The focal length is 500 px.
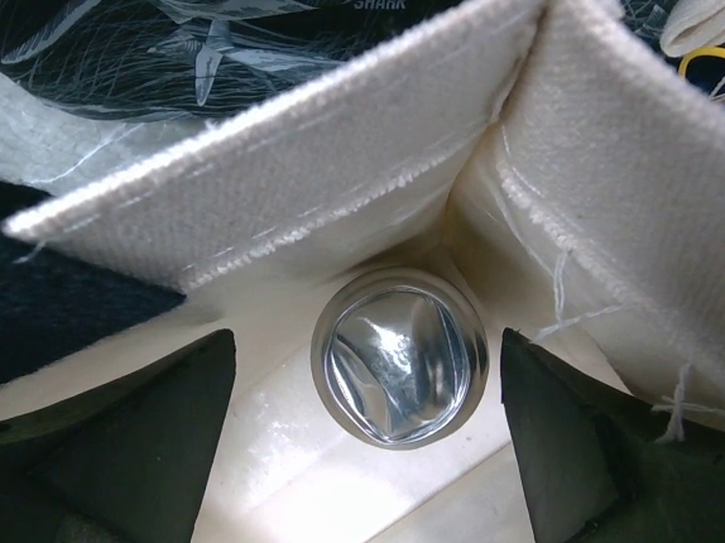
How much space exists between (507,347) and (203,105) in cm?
20.9

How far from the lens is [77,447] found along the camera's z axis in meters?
0.076

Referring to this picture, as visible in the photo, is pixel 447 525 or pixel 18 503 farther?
pixel 447 525

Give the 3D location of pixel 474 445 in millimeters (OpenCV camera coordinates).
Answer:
(67, 104, 291)

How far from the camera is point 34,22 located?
19.3cm

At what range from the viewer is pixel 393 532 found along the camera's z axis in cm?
28.5

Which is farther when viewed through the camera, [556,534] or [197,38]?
[197,38]

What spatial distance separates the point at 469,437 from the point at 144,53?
0.265 m

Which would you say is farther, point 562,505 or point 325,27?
point 325,27

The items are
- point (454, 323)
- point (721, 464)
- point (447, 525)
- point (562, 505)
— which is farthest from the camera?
point (447, 525)

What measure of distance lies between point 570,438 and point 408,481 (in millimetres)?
227

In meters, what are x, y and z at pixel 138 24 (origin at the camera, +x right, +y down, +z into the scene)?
(-0.097, -0.107, 0.220)

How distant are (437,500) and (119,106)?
272mm

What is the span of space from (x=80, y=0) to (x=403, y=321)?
179 millimetres

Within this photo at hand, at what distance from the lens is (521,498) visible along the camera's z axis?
0.251 metres

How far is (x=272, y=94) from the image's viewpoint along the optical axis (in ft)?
0.845

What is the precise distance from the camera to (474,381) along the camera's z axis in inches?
5.80

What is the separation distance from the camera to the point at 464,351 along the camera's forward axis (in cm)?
14.6

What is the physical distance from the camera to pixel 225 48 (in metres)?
0.237

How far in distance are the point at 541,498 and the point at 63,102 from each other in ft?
0.841

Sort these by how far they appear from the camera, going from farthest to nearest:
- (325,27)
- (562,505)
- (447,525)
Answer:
(447,525), (325,27), (562,505)

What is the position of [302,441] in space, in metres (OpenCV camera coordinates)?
(-0.036, 0.103, 0.300)

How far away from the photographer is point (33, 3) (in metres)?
0.188
